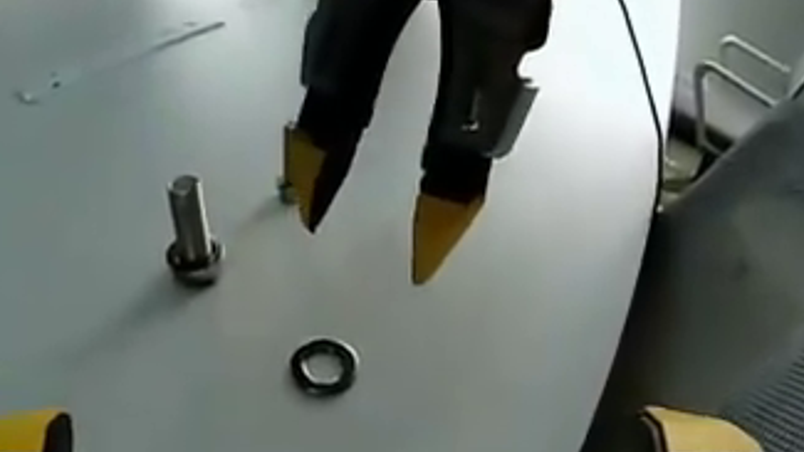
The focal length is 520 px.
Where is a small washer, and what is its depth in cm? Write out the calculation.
Pixel: (335, 349)
Edges: (290, 368), (357, 368)
Size in pixels = 357 - 290 = 67 px
True size: about 3.5 cm
Depth = focal length * true size / size in pixels = 520 * 3.5 / 67 = 27.2 cm
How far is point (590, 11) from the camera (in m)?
0.899
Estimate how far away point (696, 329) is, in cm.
26.7
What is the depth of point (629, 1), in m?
1.038
